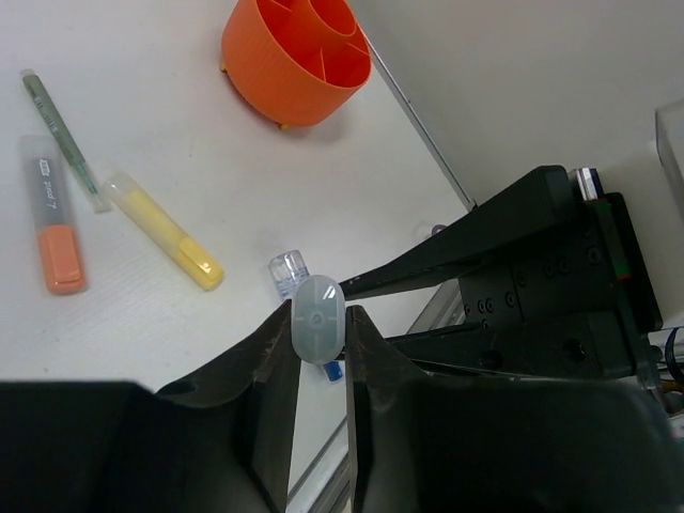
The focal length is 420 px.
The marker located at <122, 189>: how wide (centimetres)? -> Around 2 centimetres across.
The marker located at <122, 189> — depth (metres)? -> Close to 0.33 metres.
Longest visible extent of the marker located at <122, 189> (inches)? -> I'd say 5 inches.
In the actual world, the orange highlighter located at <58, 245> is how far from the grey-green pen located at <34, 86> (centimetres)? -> Approximately 13 centimetres.
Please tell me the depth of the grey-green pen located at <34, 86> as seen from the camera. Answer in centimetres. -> Around 31 centimetres.
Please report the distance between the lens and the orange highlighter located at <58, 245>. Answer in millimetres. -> That's 282 millimetres.
